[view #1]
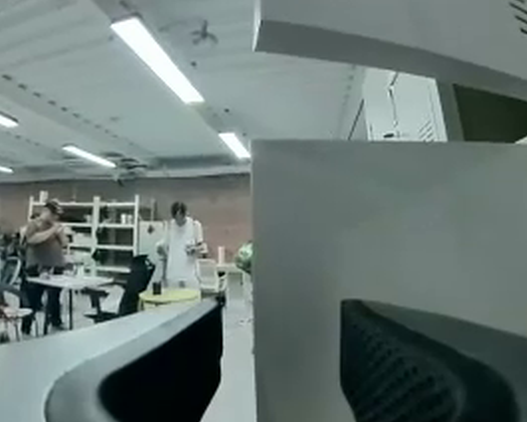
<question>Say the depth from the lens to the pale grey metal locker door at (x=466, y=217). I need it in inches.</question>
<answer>5</answer>
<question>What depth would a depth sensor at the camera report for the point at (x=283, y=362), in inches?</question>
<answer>5</answer>
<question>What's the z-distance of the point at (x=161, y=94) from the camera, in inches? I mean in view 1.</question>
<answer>130</answer>
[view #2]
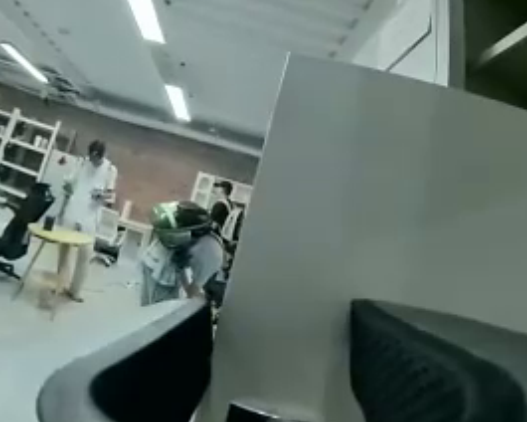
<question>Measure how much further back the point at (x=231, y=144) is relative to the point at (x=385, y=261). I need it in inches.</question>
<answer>179</answer>
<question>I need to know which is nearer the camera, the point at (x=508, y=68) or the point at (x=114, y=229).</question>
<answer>point at (x=508, y=68)</answer>
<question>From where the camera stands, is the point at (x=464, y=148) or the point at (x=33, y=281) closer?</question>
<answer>point at (x=464, y=148)</answer>
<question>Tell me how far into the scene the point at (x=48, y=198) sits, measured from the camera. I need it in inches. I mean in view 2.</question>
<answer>110</answer>
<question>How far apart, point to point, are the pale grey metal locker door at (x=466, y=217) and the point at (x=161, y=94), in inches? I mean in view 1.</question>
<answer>146</answer>
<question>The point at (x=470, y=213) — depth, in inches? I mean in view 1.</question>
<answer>5</answer>
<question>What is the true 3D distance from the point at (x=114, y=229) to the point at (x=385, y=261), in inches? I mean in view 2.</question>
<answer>208</answer>
